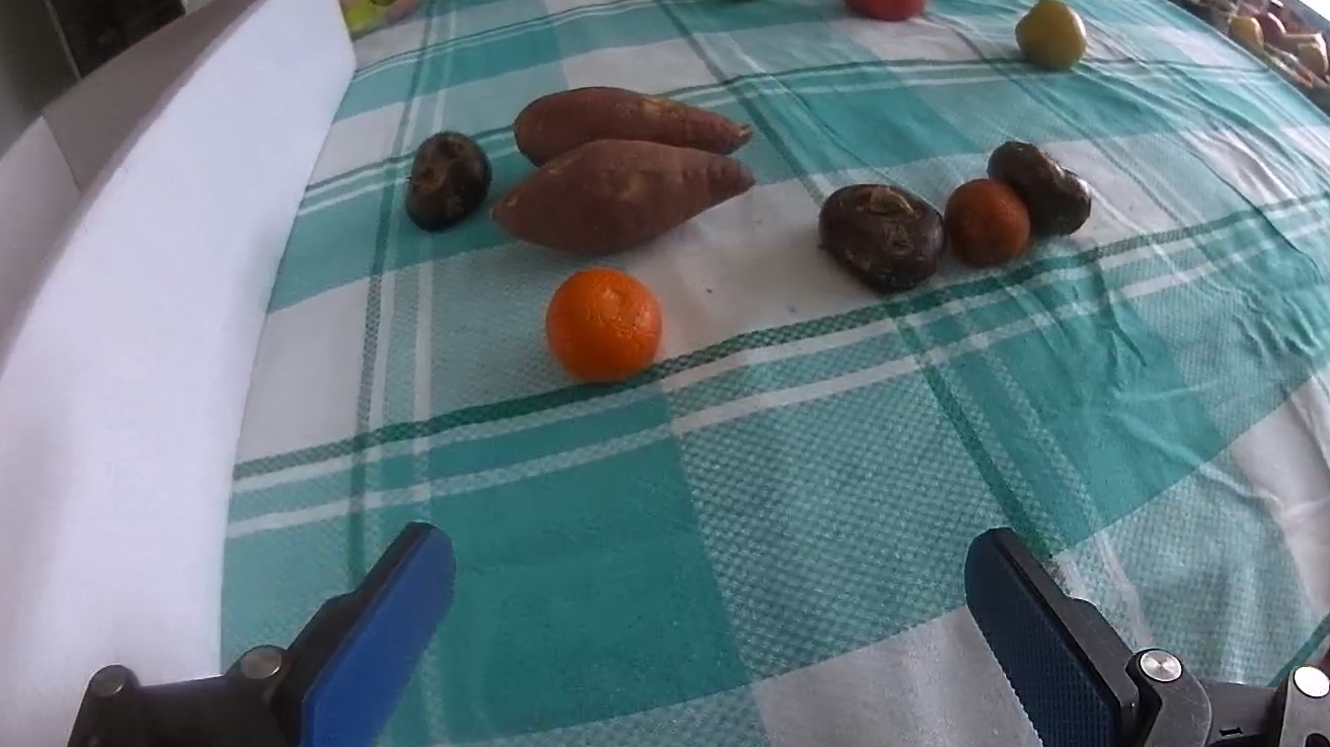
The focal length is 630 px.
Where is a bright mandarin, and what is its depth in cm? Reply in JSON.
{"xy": [605, 324], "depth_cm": 17.3}
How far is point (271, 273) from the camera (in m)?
0.227
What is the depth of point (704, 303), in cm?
20.6
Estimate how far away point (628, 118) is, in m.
0.224
